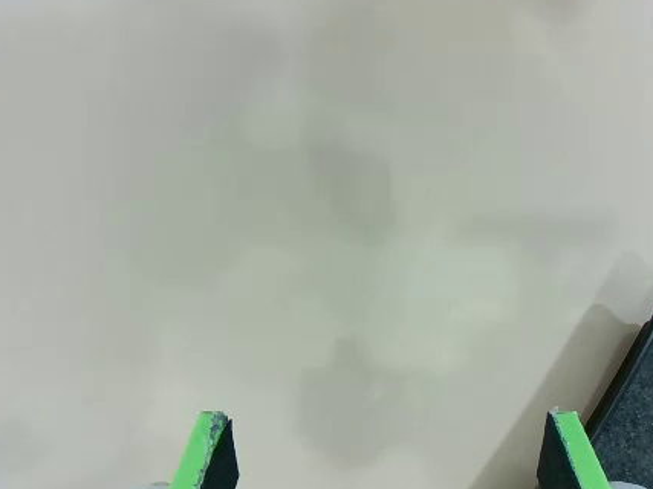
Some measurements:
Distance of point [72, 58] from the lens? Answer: Approximately 10.3 in
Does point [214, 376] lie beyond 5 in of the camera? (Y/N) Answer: Y
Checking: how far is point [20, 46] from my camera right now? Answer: Approximately 10.2 in
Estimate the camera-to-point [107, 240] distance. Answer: Approximately 9.7 in
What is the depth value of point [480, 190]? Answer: Approximately 10.4 in
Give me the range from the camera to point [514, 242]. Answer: Approximately 10.3 in
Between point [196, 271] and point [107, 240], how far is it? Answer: Approximately 1.8 in
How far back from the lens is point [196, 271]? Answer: Approximately 9.7 in
